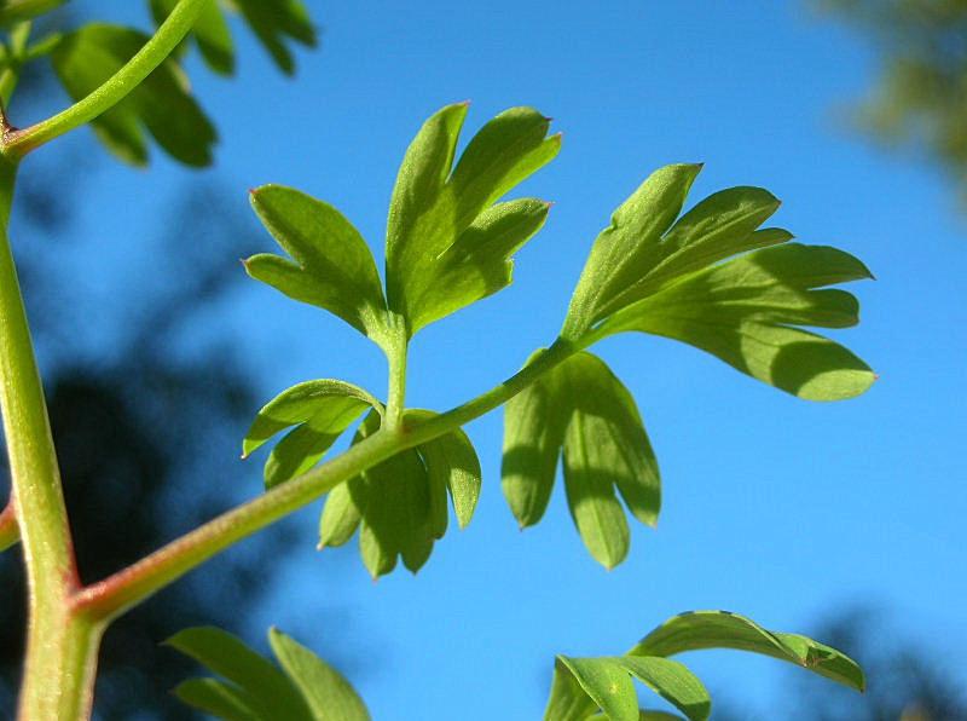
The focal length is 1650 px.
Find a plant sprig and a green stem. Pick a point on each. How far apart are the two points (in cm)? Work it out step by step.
Plant sprig: at (613, 296), depth ≈ 12.9 cm
Green stem: at (291, 497), depth ≈ 11.4 cm
Gap in the image plane ≈ 2.7 cm
Depth gap = 12.9 - 11.4 = 1.5 cm
Distance = √(gap in the image plane² + depth gap²) = √(2.7² + 1.5²) = 3.1 cm
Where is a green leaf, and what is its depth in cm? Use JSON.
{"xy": [721, 292], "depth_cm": 13.5}
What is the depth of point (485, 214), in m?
0.125
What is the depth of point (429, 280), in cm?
12.7
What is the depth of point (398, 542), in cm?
13.7
